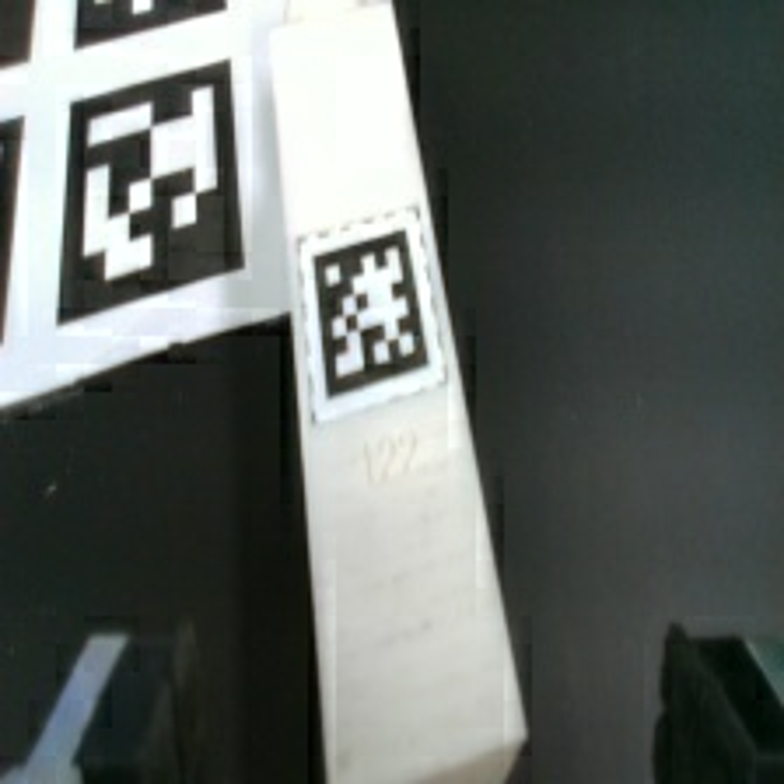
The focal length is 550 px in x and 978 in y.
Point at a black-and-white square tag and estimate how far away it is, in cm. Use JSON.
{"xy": [152, 201], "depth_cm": 15.8}
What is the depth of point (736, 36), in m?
0.178
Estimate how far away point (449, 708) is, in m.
0.085
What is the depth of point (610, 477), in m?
0.131
